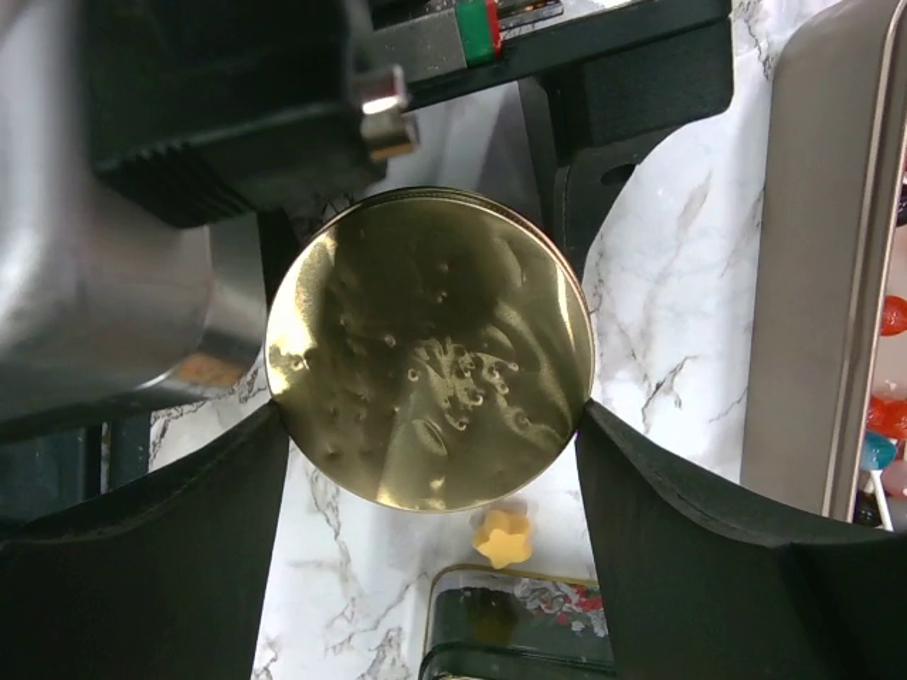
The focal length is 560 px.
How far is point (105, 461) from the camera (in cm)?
23.2
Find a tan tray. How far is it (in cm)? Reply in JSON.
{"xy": [839, 98], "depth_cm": 14.4}
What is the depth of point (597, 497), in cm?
12.6
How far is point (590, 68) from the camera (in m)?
0.081
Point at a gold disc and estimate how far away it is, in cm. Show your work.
Position in the image: (430, 353)
Opposite edges: (282, 282), (578, 420)
Span in pixels = sqrt((578 - 282)**2 + (420 - 282)**2) = 327 px
Real span ~ 7.9 cm
Distance from the camera = focal length * real span / span in pixels = 560 * 7.9 / 327 = 13.5 cm
